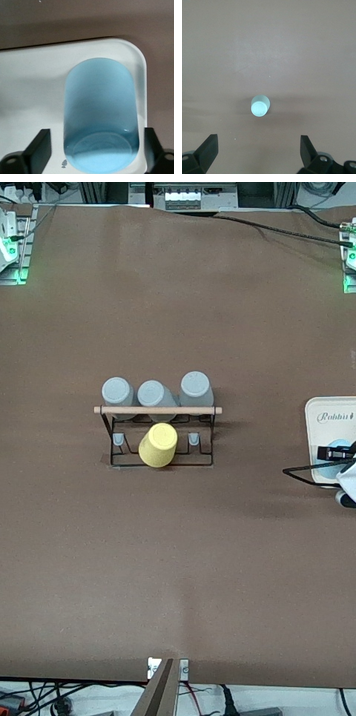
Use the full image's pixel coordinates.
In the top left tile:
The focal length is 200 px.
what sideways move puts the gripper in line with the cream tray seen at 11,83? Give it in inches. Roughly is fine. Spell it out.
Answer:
Left: four inches
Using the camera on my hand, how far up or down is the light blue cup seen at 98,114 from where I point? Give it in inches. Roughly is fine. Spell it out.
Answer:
Up: one inch
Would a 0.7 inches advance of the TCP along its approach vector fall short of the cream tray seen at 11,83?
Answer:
Yep
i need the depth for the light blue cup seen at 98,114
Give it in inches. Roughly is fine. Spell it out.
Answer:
Five inches
